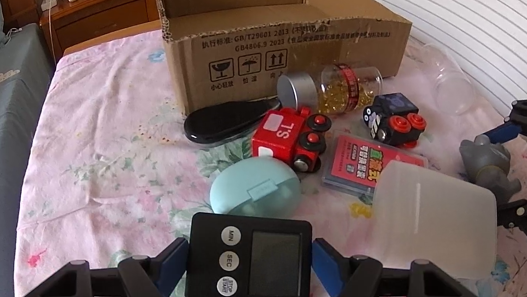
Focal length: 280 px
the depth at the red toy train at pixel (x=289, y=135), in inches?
7.7
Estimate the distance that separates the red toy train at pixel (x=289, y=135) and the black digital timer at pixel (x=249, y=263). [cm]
9.6
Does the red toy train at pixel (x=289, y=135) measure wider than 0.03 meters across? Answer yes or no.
yes
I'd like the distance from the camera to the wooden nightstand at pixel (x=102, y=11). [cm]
83.1
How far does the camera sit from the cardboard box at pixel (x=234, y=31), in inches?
7.7
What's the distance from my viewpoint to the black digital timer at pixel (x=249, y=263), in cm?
13.7
